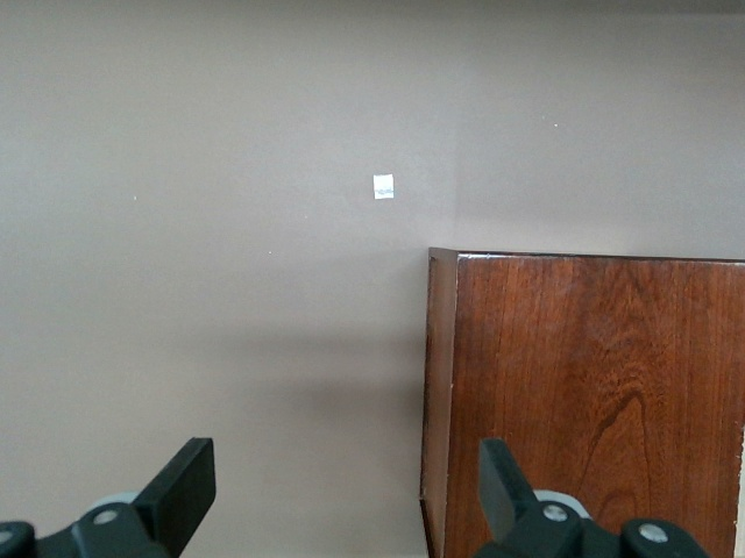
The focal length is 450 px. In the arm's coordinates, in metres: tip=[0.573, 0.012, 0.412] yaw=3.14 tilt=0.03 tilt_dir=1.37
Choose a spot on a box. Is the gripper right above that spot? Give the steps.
Box: pixel (594, 395)
Spot straight below the gripper: (370, 295)
Error right in the picture ≈ 0.192 m
Error up in the picture ≈ -0.060 m
Picture right, in the arm's axes = (cos(yaw), sin(yaw)) = (cos(3.14), sin(3.14)) = (-1.000, 0.002)
Picture up, in the arm's axes = (-sin(yaw), cos(yaw)) = (-0.002, -1.000)
Move = error right × picture right + error up × picture up = 0.192 × (-1.000, 0.002) + (-0.060) × (-0.002, -1.000) = (-0.192, 0.060) m
Target = tip + move = (0.573, 0.012) + (-0.192, 0.060) = (0.381, 0.072) m
Distance to move = √((-0.192)² + 0.060²) = 0.201 m
Lined up (within 0.02 m)? 0.201 ≥ 0.02, so no
